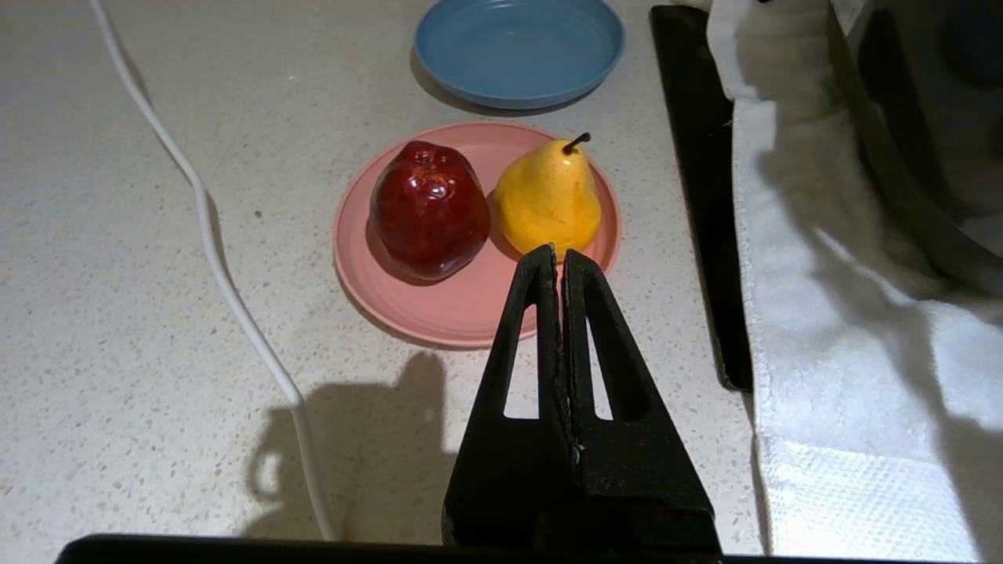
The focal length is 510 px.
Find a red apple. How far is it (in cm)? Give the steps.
Location: (429, 216)
Opposite edges: (400, 152), (458, 269)
Size in the image = sqrt((458 - 400)^2 + (269 - 152)^2) = 131 px
Real size ≈ 7.2 cm
Depth = focal length * real size / size in the image = 510 * 7.2 / 131 = 28.0 cm
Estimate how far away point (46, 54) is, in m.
0.44
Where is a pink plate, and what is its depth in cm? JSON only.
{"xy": [443, 312], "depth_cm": 30.2}
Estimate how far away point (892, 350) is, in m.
0.29
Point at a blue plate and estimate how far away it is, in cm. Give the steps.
Location: (517, 53)
Opposite edges: (417, 54), (620, 54)
Size in the image = 620 - 417 = 203 px
Real size ≈ 17.4 cm
Depth = focal length * real size / size in the image = 510 * 17.4 / 203 = 43.7 cm
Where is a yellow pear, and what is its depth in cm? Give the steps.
Location: (544, 194)
Opposite edges: (496, 208), (596, 193)
Size in the image = sqrt((596 - 496)^2 + (208 - 193)^2) = 101 px
Real size ≈ 5.8 cm
Depth = focal length * real size / size in the image = 510 * 5.8 / 101 = 29.3 cm
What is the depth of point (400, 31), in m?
0.47
